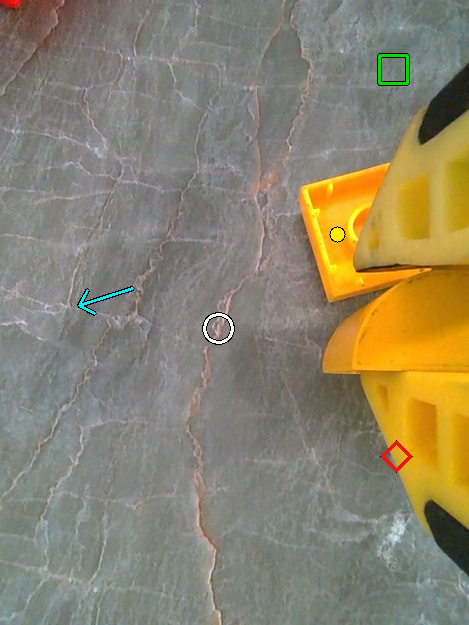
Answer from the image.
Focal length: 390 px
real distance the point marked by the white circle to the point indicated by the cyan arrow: 0.04 meters
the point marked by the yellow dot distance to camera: 0.11 meters
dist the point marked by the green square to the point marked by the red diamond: 0.12 meters
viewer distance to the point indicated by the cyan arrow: 0.12 meters
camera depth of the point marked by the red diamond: 0.07 meters
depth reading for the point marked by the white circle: 0.11 meters
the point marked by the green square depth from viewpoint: 0.12 meters
